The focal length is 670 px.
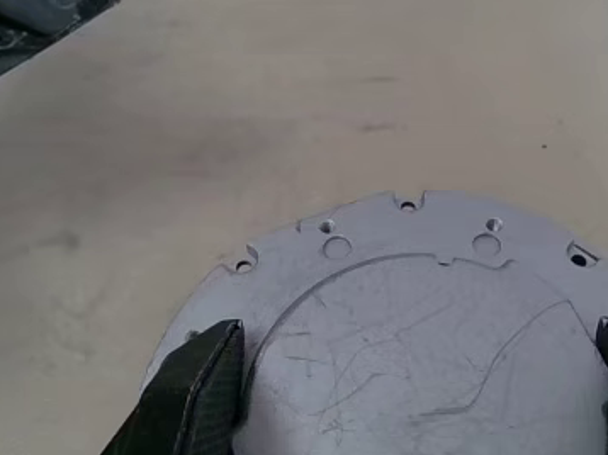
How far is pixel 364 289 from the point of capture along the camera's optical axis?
108 millimetres

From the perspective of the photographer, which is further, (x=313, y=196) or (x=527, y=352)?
(x=313, y=196)

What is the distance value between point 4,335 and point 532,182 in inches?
5.40

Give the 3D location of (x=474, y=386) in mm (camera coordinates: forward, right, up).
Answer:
(94, 24, -23)

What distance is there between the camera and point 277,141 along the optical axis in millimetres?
197

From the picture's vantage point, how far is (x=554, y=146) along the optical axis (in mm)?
178

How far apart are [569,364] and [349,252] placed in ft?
0.13

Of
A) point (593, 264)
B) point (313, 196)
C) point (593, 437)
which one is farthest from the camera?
point (313, 196)

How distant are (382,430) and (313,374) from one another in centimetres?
1.3

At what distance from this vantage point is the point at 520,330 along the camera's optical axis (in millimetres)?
99

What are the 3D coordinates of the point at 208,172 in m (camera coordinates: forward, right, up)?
(0.191, -0.027, 0.016)

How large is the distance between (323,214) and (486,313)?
0.03 meters

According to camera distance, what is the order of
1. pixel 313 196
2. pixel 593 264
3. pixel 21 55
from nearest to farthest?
pixel 593 264, pixel 21 55, pixel 313 196

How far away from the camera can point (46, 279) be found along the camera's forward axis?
175mm

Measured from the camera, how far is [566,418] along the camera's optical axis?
0.09m

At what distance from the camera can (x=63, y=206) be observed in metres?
0.19

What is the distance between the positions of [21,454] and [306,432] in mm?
81

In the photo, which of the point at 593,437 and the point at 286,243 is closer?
the point at 593,437

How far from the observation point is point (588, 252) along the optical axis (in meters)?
0.11

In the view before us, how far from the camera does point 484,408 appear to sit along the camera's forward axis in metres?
0.09

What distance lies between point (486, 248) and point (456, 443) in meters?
0.04

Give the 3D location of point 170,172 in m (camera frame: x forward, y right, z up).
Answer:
(0.193, -0.037, 0.016)

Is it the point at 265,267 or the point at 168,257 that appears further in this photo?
the point at 168,257
